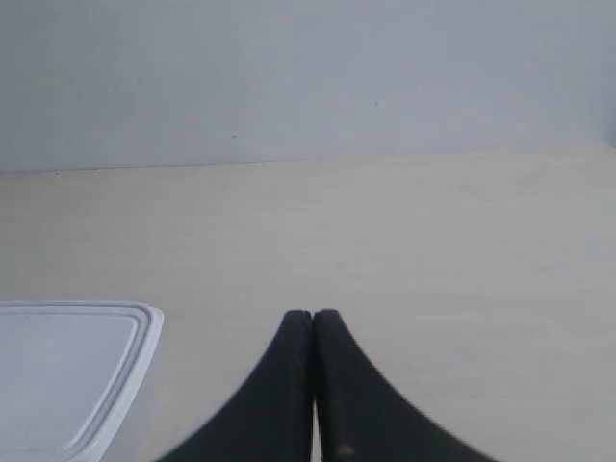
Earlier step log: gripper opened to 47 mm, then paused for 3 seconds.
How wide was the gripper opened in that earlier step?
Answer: 47 mm
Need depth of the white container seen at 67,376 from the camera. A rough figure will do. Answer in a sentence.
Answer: The white container seen at 67,376 appears at a camera distance of 29cm.
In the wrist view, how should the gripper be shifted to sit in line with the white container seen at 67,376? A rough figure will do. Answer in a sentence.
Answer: Pointing the fingers straight at the white container seen at 67,376 calls for a shift of 15cm left and 12cm down.
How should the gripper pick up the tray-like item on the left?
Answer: Pinch it gently by its raised rim and keep it level while lifting.
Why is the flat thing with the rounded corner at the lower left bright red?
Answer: It isn't red; it's a pale whitish grey.
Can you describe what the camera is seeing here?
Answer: A plain, light brownish surface fills most of the view, with a pale grey background behind it. A pale, flat, tray-like item with a raised rim is partly visible at the lower left, and the dark gripper pokes in from the bottom. The rest of the surface looks empty.
